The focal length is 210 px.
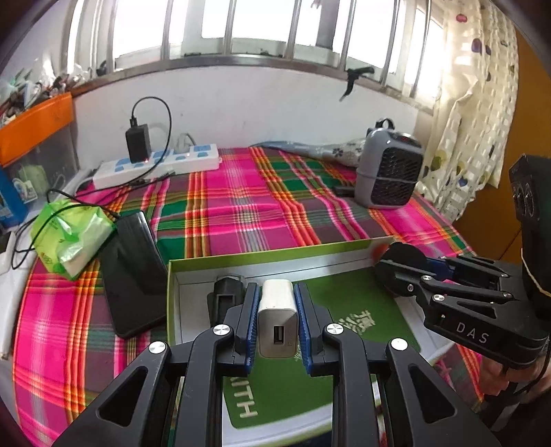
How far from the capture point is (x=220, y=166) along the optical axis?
0.379 m

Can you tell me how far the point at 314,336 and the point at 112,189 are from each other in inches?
15.79

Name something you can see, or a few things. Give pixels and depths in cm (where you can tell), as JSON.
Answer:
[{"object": "black phone", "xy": [134, 275], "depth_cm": 17.8}, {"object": "green tissue pack", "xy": [72, 234]}, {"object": "white USB charger", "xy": [277, 316], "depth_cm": 9.2}, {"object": "open green-rimmed box", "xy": [241, 257], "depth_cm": 17.4}]

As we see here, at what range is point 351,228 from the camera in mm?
283

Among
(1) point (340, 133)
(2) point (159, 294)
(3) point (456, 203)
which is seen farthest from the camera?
(3) point (456, 203)

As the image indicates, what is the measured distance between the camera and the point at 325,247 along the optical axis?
197 mm

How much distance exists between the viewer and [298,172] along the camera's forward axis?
39.1 cm

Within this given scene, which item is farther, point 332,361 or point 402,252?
point 402,252

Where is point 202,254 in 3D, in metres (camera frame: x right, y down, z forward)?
(-0.078, 0.022, 0.219)

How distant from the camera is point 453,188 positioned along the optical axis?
23.91 inches

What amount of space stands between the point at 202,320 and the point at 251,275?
0.060m

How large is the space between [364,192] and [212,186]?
0.238 metres

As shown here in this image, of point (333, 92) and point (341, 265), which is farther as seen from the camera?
point (333, 92)

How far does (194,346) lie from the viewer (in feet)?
0.214

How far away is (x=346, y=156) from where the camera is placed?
1.386ft

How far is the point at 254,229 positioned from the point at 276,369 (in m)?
0.164

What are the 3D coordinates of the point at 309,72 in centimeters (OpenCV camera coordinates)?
(8.1, -37.5, 38.2)

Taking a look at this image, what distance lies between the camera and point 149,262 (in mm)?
191
